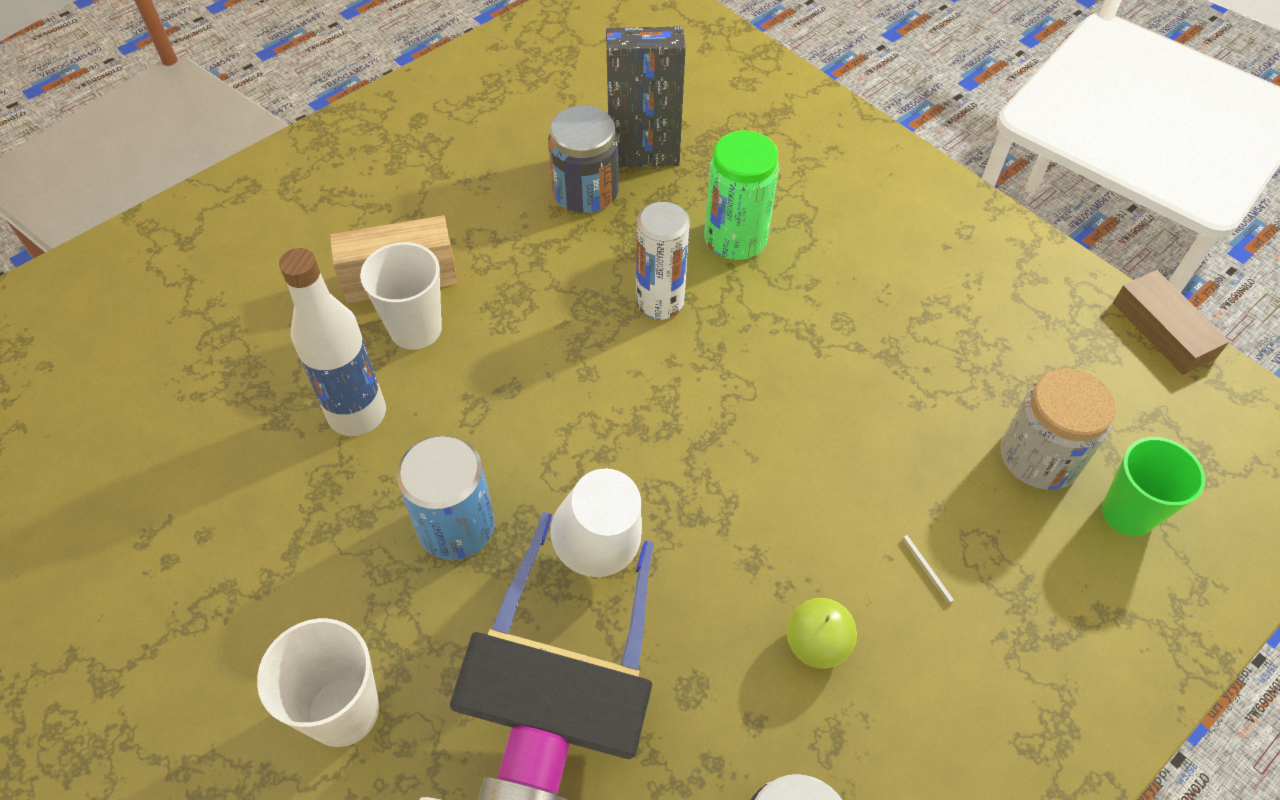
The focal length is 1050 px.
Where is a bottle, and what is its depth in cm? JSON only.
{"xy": [331, 349], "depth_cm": 94.7}
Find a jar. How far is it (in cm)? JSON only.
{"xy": [583, 159], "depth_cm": 116.4}
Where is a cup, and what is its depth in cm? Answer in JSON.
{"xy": [1156, 477], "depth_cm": 100.1}
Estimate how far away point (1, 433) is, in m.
1.061
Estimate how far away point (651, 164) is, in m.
1.275
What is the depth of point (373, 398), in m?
1.038
